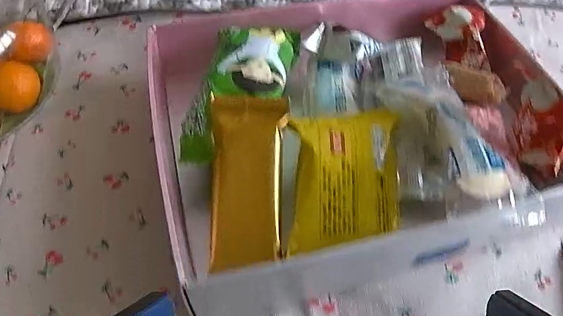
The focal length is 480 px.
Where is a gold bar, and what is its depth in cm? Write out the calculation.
Position in the image: (246, 189)
Edge pixels: (211, 184), (277, 184)
Apparent span = 277 - 211 = 66 px
Physical span: about 3.4 cm
Distance from the camera = focal length * physical span / apparent span = 480 * 3.4 / 66 = 24.7 cm
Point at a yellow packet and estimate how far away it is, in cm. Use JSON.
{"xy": [341, 189], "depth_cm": 24.0}
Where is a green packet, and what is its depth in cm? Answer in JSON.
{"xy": [246, 66], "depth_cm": 27.6}
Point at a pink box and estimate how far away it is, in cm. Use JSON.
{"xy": [162, 157], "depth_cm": 23.1}
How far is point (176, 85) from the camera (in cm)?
32.8
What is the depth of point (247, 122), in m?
0.249
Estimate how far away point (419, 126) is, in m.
0.250
